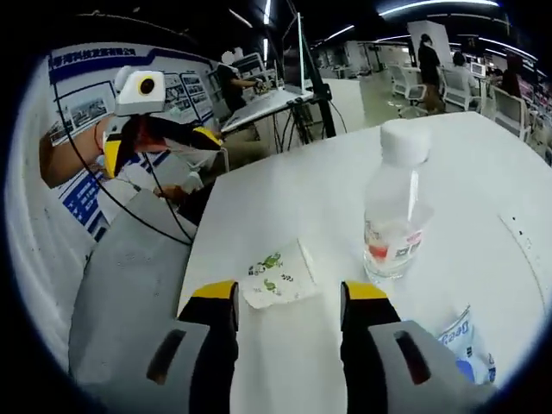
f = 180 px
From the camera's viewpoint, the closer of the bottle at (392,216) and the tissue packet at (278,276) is the bottle.
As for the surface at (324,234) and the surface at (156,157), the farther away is the surface at (156,157).
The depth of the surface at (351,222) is 26.4 centimetres.
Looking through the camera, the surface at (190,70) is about 268.5 centimetres away.
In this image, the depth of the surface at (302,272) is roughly 16.6 centimetres.
